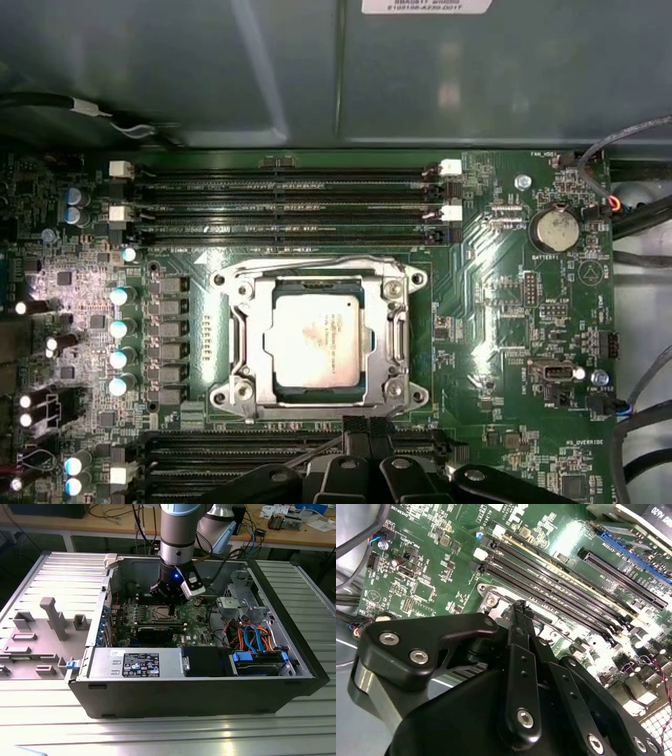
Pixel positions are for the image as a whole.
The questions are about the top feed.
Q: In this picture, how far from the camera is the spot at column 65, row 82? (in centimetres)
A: Approximately 14.1 centimetres.
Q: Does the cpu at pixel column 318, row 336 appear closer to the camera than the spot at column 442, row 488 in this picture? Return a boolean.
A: false
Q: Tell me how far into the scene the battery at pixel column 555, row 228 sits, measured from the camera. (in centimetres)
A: The depth is 19.5 centimetres.
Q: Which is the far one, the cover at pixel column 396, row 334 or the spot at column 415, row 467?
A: The farther one is the cover at pixel column 396, row 334.
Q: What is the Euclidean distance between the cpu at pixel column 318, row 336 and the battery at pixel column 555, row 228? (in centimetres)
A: roughly 12.3 centimetres
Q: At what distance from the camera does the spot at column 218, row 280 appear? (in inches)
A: Maybe 7.9 inches.
